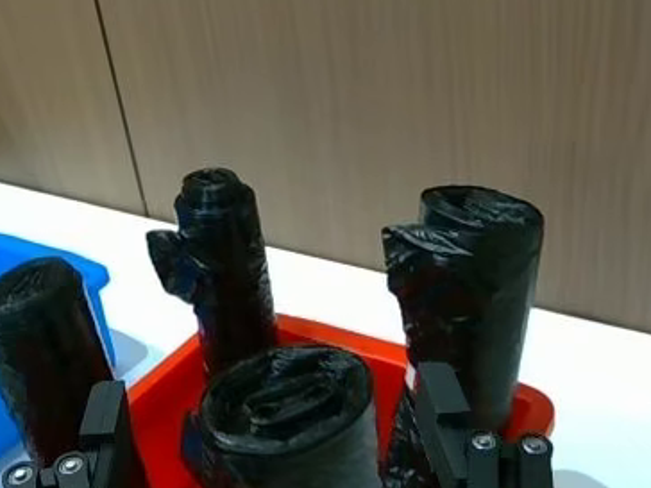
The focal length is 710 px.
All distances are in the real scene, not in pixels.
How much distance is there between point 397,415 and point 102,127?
1.547 feet

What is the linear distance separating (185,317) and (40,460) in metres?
0.266

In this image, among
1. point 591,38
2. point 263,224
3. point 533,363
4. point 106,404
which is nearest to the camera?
point 106,404

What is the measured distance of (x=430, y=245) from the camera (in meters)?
0.260

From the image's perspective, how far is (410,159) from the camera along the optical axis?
0.491m

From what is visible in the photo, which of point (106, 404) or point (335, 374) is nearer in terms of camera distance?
point (106, 404)

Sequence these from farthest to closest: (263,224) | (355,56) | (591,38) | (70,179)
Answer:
1. (70,179)
2. (263,224)
3. (355,56)
4. (591,38)

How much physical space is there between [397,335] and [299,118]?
17.5 cm

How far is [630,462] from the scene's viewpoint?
1.214 ft

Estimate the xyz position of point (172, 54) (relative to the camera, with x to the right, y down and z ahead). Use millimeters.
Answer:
(-128, -158, 568)

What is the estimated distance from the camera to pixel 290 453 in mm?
167

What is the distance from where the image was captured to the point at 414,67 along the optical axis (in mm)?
454

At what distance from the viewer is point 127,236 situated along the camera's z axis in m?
0.650

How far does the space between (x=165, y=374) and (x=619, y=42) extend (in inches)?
11.55

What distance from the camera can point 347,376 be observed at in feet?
0.615

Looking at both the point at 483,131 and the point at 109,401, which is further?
the point at 483,131

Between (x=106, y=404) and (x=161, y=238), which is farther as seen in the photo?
(x=161, y=238)

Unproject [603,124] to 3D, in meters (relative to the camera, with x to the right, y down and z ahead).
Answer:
(0.156, -0.068, 0.407)

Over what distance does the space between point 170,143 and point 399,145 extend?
0.757 feet

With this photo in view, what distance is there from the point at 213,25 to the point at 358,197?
0.174 metres

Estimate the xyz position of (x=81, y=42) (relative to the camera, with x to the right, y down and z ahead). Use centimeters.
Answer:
(-22.8, -18.8, 62.4)

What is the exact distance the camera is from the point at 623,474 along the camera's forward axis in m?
0.364

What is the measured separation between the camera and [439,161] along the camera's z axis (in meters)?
0.478
